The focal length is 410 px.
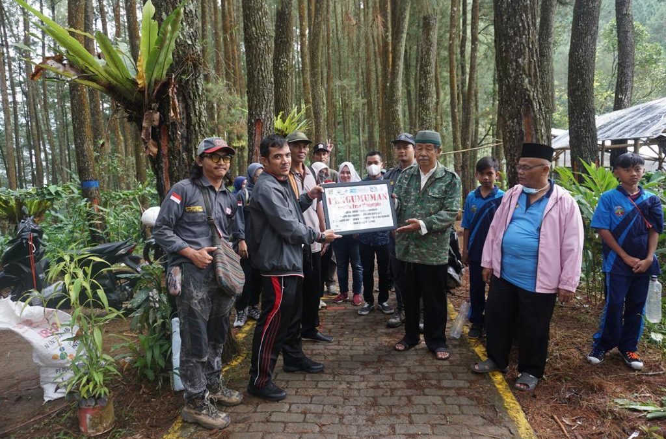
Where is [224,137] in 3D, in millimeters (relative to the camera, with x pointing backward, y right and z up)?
(-7953, -2108, 1595)

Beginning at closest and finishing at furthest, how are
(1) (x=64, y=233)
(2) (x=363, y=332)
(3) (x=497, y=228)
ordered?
(3) (x=497, y=228) → (2) (x=363, y=332) → (1) (x=64, y=233)

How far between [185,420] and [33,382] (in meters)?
2.00

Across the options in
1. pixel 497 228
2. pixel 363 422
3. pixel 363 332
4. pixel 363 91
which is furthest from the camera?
pixel 363 91

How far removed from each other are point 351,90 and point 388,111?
666 inches

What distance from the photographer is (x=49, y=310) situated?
11.5 ft

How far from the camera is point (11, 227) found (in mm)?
9000

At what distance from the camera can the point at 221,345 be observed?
3.37m

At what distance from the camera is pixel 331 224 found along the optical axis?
13.4ft

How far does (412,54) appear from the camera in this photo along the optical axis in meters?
21.0

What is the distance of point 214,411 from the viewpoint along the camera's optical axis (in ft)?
10.3

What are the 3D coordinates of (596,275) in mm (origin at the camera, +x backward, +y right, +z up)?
(-5754, 3714, -788)

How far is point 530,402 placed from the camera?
3.37 meters

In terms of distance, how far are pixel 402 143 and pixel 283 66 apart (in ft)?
14.6

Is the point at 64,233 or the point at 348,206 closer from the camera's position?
the point at 348,206

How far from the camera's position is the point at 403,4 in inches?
384

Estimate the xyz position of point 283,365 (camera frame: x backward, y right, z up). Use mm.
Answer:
(-4043, -486, -1442)

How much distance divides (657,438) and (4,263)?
290 inches

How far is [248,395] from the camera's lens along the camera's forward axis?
11.6ft

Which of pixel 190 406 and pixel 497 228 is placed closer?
pixel 190 406

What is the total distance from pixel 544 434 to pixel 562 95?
5221cm

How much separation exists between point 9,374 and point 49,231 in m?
4.73
